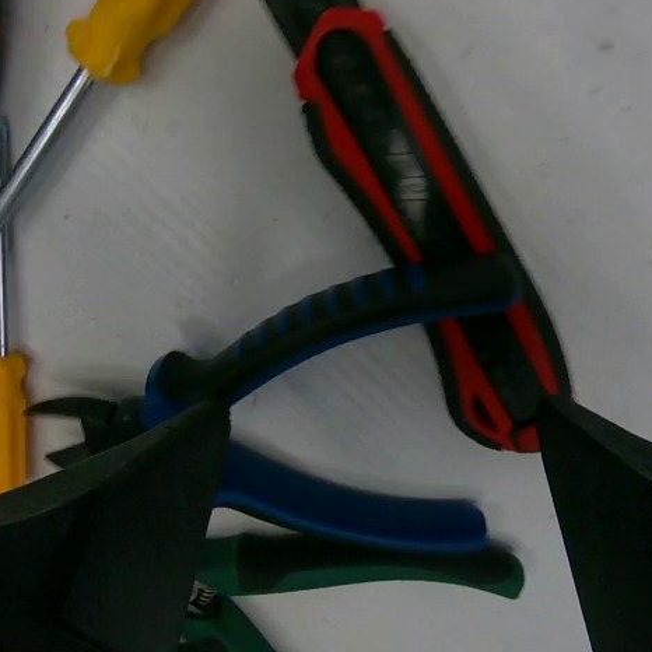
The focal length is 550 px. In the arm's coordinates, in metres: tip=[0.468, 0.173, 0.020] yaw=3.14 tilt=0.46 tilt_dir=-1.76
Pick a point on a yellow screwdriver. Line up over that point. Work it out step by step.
Yellow screwdriver: pixel (135, 11)
Spot straight below the gripper: (370, 357)
Error right in the picture ≈ -0.052 m
Error up in the picture ≈ 0.096 m
Picture right, in the arm's axes = (cos(yaw), sin(yaw)) = (cos(3.14), sin(3.14)) = (-1.000, 0.002)
Picture up, in the arm's axes = (-sin(yaw), cos(yaw)) = (-0.002, -1.000)
Move = error right × picture right + error up × picture up = -0.052 × (-1.000, 0.002) + 0.096 × (-0.002, -1.000) = (0.052, -0.096) m
New position = tip + move = (0.468, 0.173) + (0.052, -0.096) = (0.520, 0.077) m
Distance to move = √(0.052² + (-0.096)²) = 0.109 m
Lined up to begin with (within 0.02 m)? 0.109 ≥ 0.02, so no
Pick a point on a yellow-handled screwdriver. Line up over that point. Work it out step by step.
Yellow-handled screwdriver: pixel (4, 368)
Spot straight below the gripper: (370, 357)
Error right in the picture ≈ -0.110 m
Error up in the picture ≈ 0.004 m
Picture right, in the arm's axes = (cos(yaw), sin(yaw)) = (cos(3.14), sin(3.14)) = (-1.000, 0.002)
Picture up, in the arm's axes = (-sin(yaw), cos(yaw)) = (-0.002, -1.000)
Move = error right × picture right + error up × picture up = -0.110 × (-1.000, 0.002) + 0.004 × (-0.002, -1.000) = (0.110, -0.004) m
New position = tip + move = (0.468, 0.173) + (0.110, -0.004) = (0.578, 0.169) m
Distance to move = √(0.110² + (-0.004)²) = 0.110 m
Lined up to begin with (within 0.02 m)? 0.110 ≥ 0.02, so no
